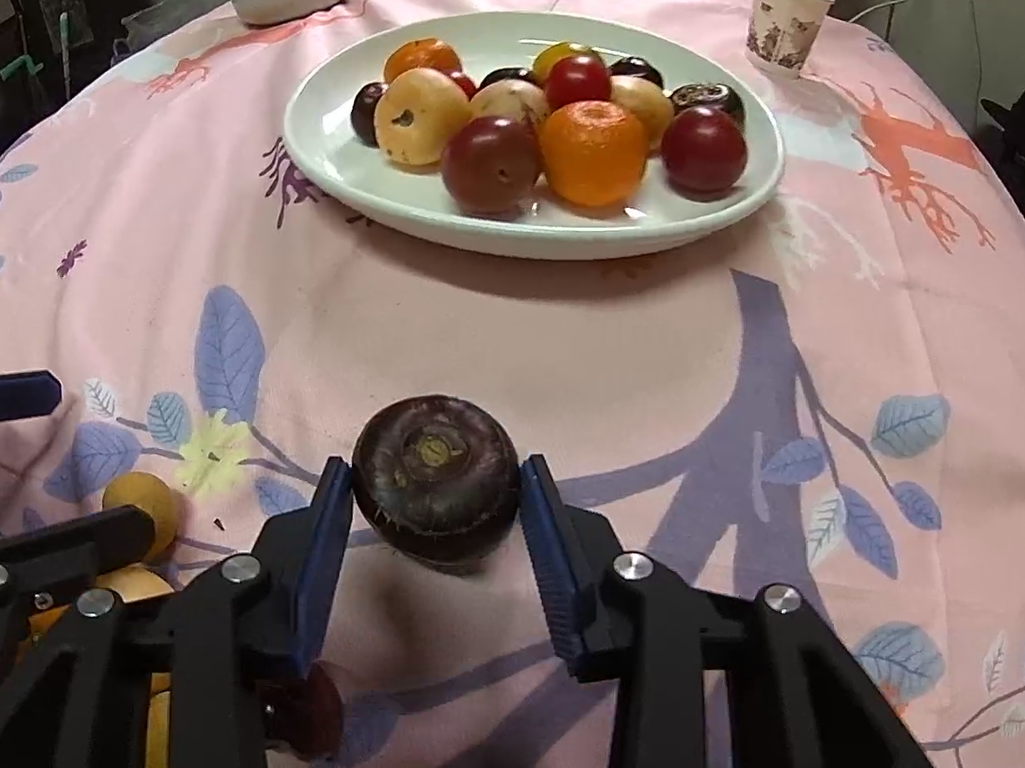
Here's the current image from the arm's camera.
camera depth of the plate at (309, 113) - 24.5 cm.
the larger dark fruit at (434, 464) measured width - 4.2 cm.
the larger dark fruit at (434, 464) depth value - 11.7 cm.
